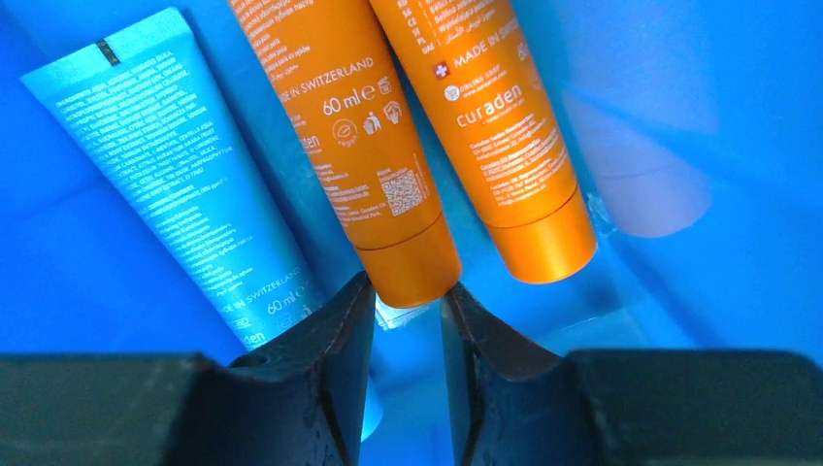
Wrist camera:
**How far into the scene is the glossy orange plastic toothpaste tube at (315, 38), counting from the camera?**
9.7 centimeters

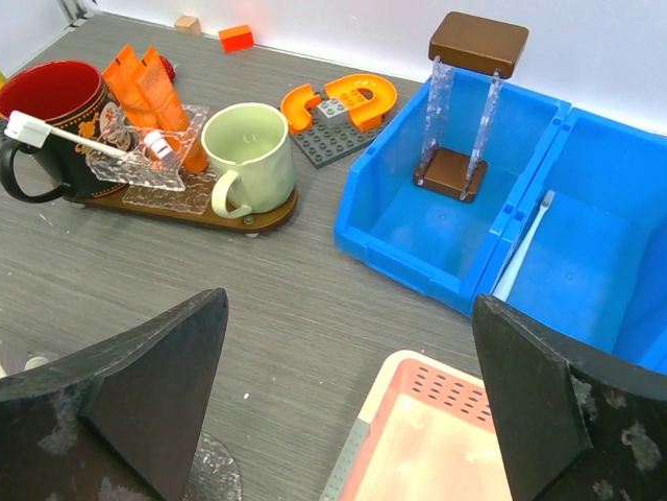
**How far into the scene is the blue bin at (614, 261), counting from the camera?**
49.4 centimeters

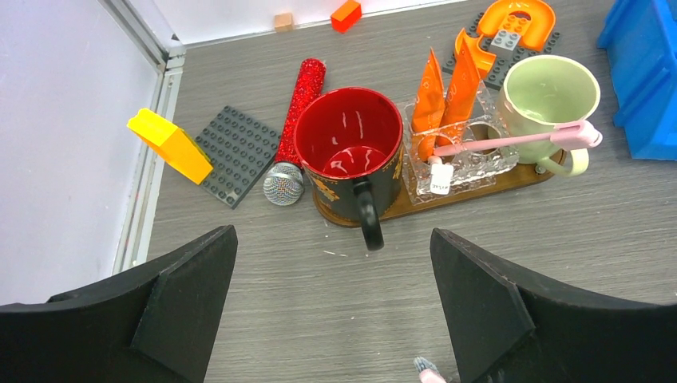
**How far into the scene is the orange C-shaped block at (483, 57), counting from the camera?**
48.5 centimeters

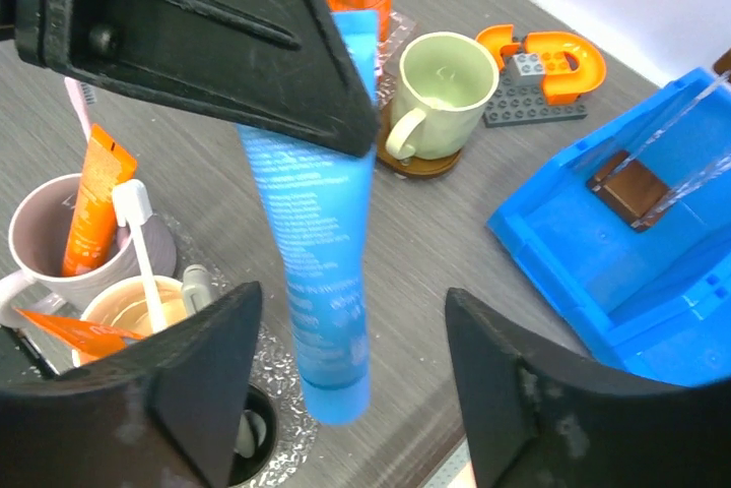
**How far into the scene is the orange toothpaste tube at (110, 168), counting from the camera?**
30.5 centimeters

